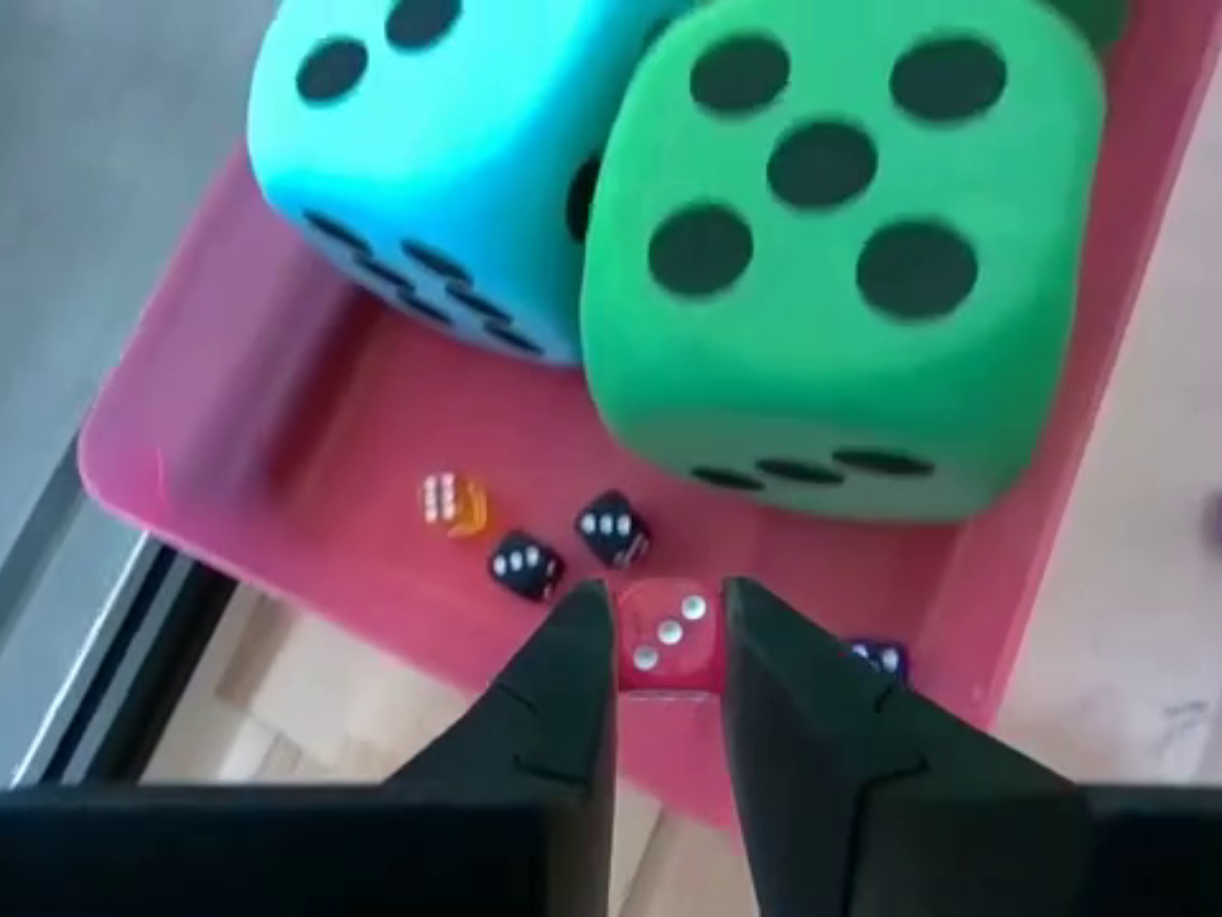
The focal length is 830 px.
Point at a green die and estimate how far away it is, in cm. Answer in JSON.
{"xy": [843, 255], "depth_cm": 12.3}
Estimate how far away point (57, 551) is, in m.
1.362
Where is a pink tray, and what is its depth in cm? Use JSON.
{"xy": [304, 388], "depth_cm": 23.1}
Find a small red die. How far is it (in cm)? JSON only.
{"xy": [663, 650], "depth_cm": 9.6}
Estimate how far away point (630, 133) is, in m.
0.140
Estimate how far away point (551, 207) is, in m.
0.152
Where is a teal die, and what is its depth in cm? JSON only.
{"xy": [449, 128], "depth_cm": 15.1}
